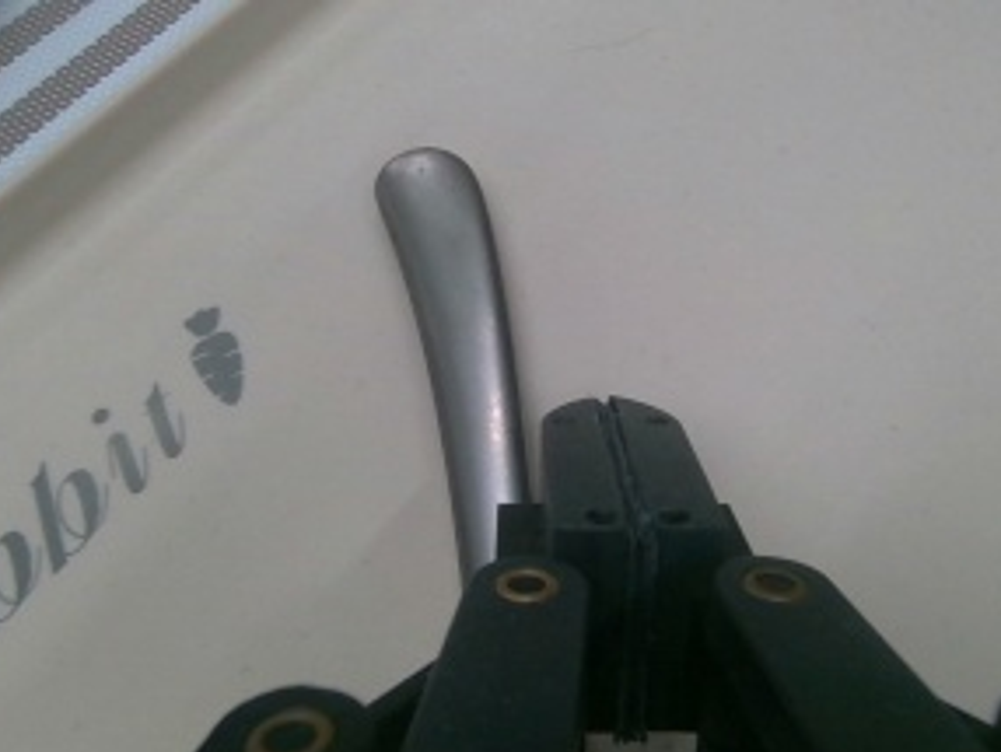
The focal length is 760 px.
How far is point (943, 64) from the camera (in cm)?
13.9
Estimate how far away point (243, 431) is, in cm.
12.1
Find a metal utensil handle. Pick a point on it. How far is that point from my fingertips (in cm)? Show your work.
Where the fingertips would meet: pixel (596, 462), depth ≈ 11.2 cm
Metal utensil handle: pixel (428, 197), depth ≈ 13.3 cm
Forward = object depth − fingertip depth = 13.3 − 11.2 = 2.1 cm
Right of the fingertips ≈ -2.7 cm
Down from the fingertips ≈ -4.5 cm
Straight-line distance = √(forward² + right² + down²) = √(2.1² + (-2.7)² + (-4.5)²) = 5.7 cm
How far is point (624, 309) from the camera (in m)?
0.125
